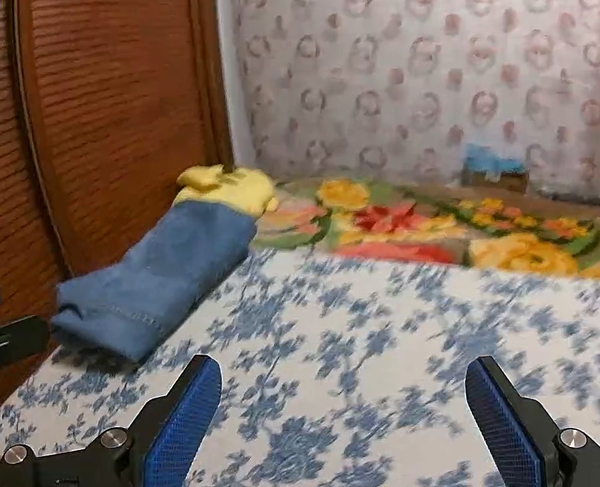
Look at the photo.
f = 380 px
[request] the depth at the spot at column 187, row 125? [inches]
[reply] 47.2 in
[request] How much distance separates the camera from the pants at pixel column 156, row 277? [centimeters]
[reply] 43.0 cm
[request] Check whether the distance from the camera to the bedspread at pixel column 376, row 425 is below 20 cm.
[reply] no
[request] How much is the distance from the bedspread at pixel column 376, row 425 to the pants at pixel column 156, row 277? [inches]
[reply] 11.5 in
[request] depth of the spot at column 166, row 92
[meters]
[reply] 1.091 m
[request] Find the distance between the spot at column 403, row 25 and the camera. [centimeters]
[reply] 168.5 cm
